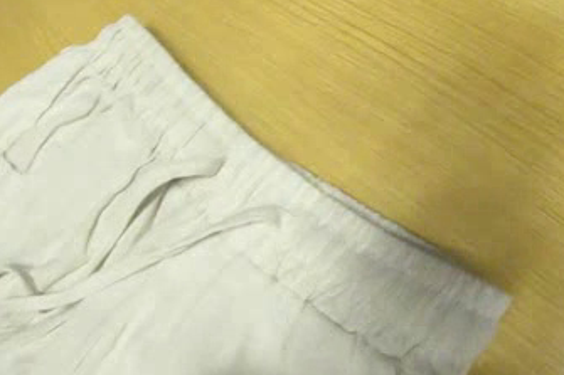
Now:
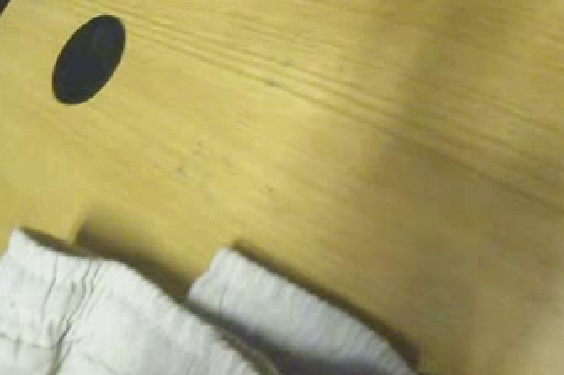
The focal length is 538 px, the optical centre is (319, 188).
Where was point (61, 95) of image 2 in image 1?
out of view
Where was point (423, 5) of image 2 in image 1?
out of view
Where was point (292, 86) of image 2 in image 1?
out of view
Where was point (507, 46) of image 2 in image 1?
out of view
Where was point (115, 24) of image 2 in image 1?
out of view
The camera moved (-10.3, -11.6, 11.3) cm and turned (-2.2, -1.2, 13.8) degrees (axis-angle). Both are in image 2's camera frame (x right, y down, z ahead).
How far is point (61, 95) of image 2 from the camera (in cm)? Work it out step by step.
Match in image 1: out of view, so can't triangulate
Estimated depth ≈ 26.7 cm
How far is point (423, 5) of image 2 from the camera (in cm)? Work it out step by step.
Match in image 1: out of view, so can't triangulate
Estimated depth ≈ 19.7 cm
